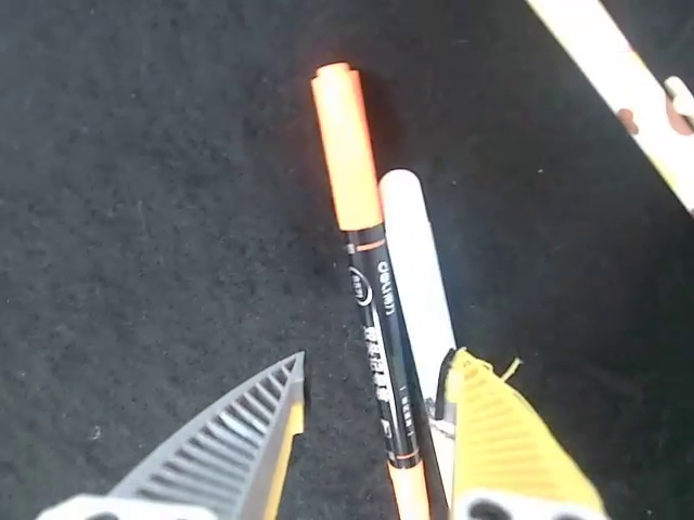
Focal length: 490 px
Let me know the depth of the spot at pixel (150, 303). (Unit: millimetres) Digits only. 161
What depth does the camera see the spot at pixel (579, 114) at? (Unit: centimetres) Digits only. 13.7
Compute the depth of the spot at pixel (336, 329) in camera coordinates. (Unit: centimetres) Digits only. 16.1
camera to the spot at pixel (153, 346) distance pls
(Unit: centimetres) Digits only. 16.6
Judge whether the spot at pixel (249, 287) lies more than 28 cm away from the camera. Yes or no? no
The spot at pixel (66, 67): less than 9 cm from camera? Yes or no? no
